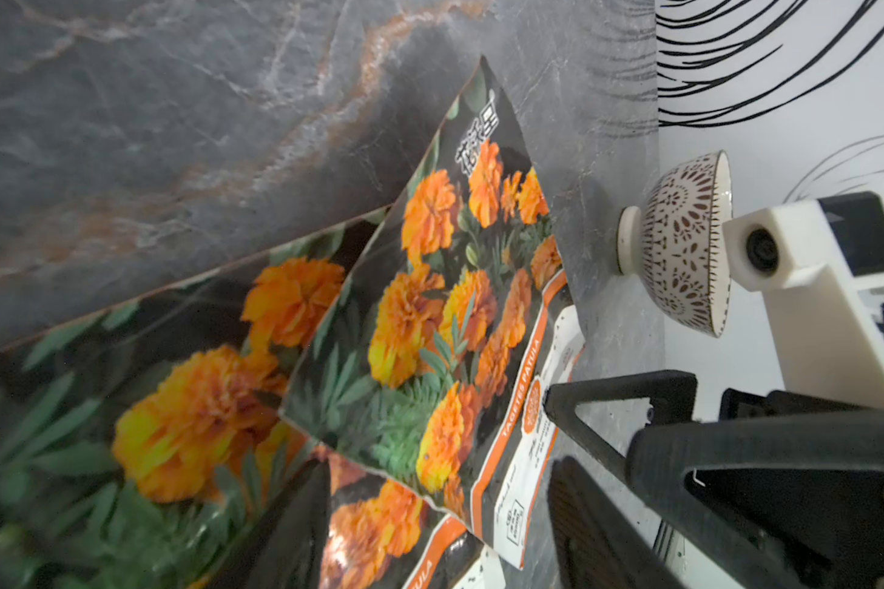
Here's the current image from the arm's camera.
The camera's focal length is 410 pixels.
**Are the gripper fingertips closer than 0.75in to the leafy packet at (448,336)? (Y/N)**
N

